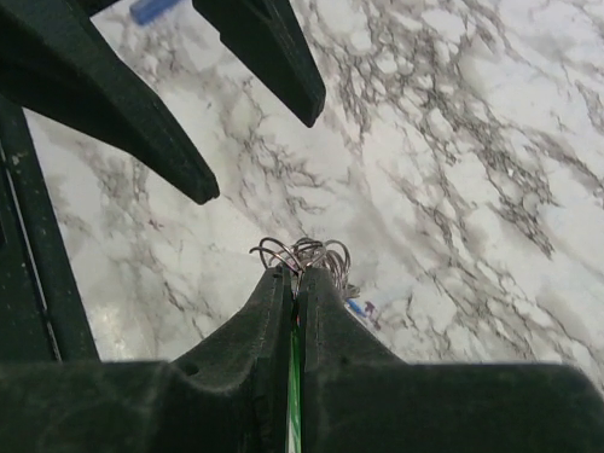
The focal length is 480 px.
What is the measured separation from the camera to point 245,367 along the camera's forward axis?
75 mm

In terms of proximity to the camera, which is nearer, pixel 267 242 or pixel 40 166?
pixel 267 242

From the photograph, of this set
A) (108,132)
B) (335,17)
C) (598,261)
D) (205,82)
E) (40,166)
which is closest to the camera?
(108,132)

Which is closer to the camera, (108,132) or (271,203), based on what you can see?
(108,132)

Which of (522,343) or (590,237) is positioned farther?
(590,237)

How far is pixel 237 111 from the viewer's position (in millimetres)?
474

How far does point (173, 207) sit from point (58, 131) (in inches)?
5.72

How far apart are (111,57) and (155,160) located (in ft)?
0.091

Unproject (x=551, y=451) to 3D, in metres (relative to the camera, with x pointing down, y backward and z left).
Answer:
(0.014, -0.029, -0.015)

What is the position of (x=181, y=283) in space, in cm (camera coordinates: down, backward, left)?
(4.7, -39.9, 10.0)

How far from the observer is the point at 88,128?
14.3 cm

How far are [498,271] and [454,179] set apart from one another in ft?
0.313

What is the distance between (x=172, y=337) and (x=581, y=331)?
1.100 feet

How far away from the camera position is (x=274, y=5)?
0.430ft

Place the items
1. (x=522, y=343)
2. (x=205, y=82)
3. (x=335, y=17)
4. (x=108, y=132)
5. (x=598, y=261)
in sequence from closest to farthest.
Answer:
(x=108, y=132), (x=522, y=343), (x=598, y=261), (x=205, y=82), (x=335, y=17)

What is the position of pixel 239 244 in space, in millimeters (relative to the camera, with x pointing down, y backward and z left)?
(16, -414, 54)

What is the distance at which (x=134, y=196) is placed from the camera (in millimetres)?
433

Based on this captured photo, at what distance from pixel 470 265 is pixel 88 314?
0.321 meters

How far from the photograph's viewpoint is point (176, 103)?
18.79 inches

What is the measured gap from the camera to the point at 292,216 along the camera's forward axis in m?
0.426

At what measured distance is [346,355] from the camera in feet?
0.262

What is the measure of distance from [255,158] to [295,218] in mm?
73

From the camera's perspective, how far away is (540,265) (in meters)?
0.407
